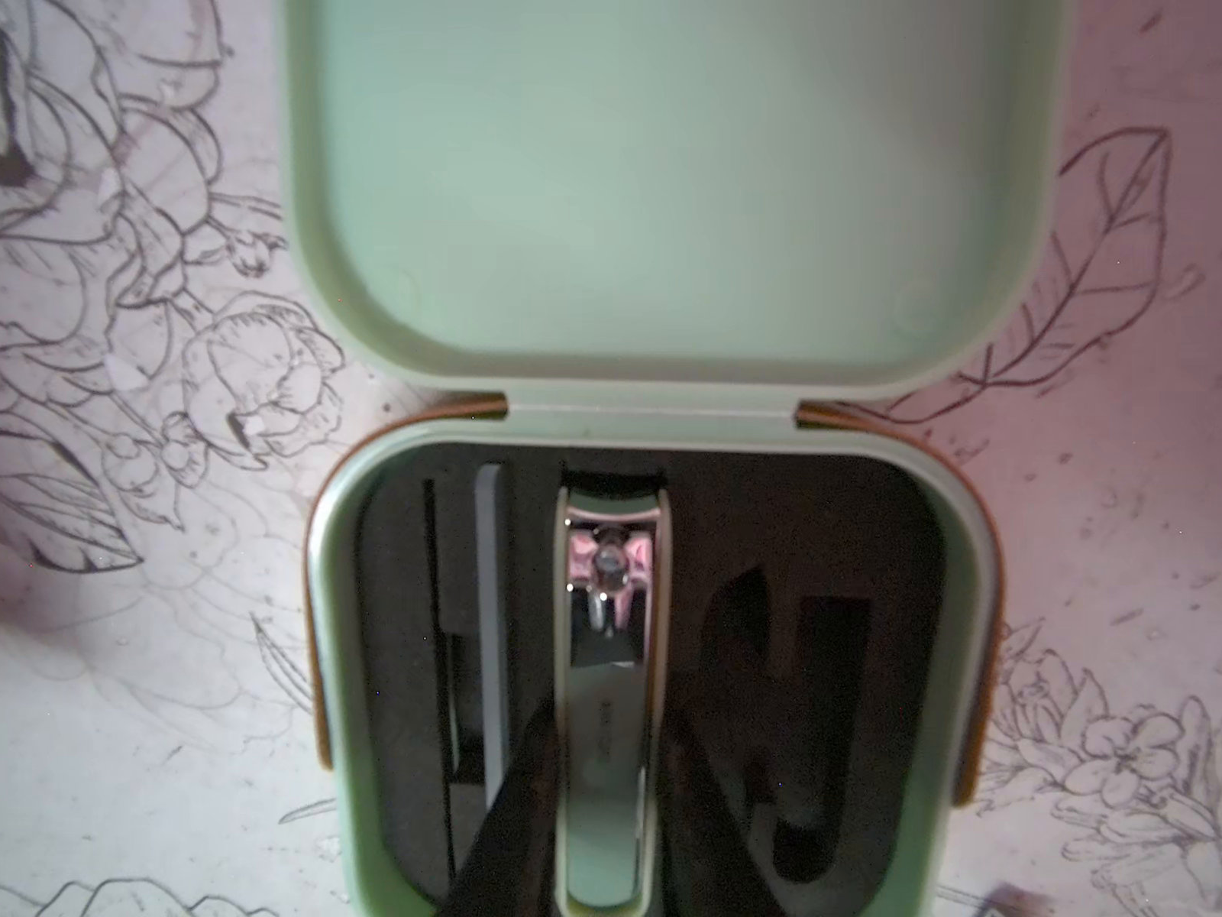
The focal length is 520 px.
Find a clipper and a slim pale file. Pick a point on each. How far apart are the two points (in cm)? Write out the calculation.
Clipper: at (604, 826), depth ~ 9.5 cm
Slim pale file: at (489, 620), depth ~ 8.7 cm
Gap across the image ~ 4.3 cm
Depth gap = 9.5 - 8.7 = 0.8 cm
Straight-line distance = sqrt(gap across the image**2 + depth gap**2) = sqrt(4.3**2 + 0.8**2) = 4.4 cm
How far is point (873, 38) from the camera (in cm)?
7.6
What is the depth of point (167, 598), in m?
0.107
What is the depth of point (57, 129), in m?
0.089
